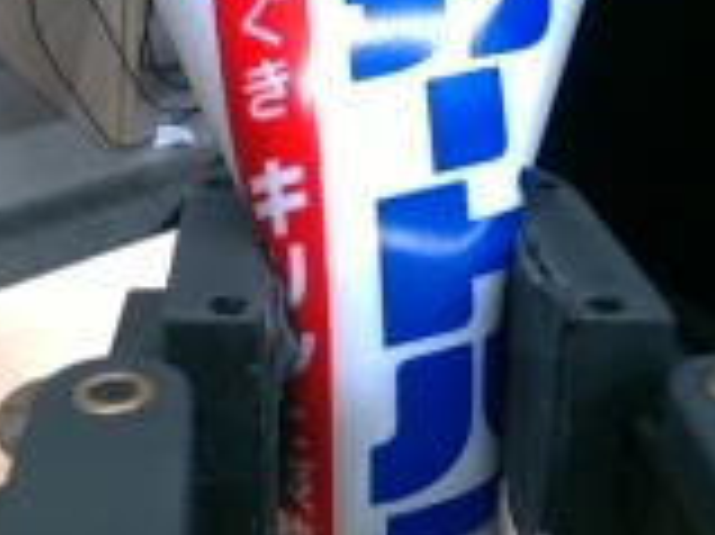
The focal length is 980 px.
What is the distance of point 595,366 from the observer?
0.080m

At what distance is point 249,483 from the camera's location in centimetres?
8.0

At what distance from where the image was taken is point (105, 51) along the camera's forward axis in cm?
154.9

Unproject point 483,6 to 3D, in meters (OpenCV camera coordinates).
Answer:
(0.011, -0.023, 0.085)

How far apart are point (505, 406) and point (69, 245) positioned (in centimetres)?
139.4

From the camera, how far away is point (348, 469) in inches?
3.60

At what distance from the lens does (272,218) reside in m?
0.086

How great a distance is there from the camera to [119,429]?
66 millimetres

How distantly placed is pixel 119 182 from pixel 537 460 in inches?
60.64

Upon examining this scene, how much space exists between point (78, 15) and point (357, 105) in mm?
1572

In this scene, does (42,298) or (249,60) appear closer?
(249,60)

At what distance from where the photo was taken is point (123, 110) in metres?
1.616

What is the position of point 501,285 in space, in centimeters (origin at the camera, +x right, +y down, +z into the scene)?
(1.3, 0.1, 9.2)

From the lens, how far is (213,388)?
0.253ft

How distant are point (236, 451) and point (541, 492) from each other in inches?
1.02

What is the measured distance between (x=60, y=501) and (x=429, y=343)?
0.040 metres

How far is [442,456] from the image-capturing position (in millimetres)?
93

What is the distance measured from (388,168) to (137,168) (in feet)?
5.158

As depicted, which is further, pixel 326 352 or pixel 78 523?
pixel 326 352

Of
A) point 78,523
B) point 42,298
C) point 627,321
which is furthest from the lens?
point 42,298

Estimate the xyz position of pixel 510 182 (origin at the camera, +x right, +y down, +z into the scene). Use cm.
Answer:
(1.4, -0.8, 9.0)

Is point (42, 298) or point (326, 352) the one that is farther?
point (42, 298)

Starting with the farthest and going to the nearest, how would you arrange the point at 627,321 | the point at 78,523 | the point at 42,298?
the point at 42,298, the point at 627,321, the point at 78,523
